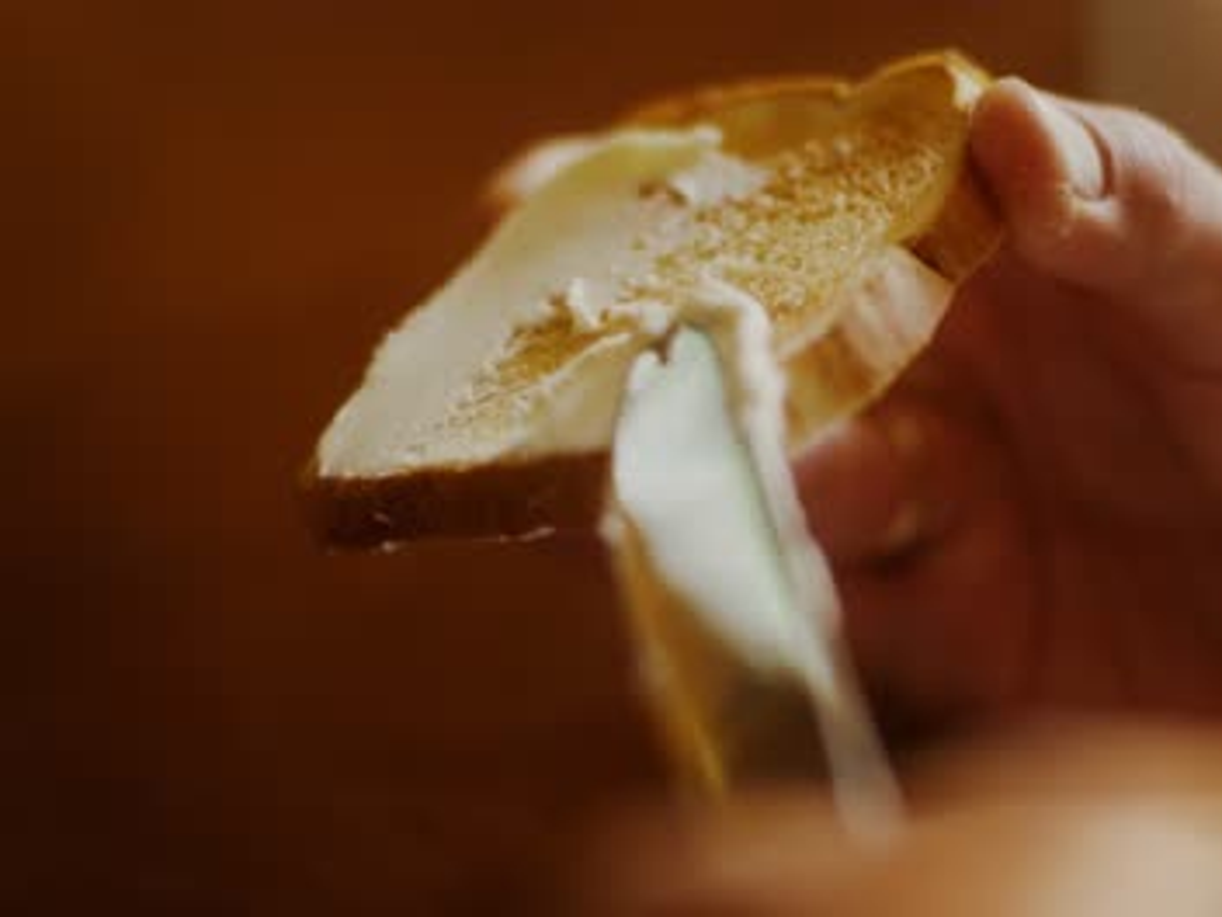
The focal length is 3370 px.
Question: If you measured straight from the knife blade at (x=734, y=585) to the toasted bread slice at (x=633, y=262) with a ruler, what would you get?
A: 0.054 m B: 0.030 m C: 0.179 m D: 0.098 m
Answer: D: 0.098 m

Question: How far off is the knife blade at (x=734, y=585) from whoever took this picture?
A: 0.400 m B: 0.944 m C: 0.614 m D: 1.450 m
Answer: A: 0.400 m

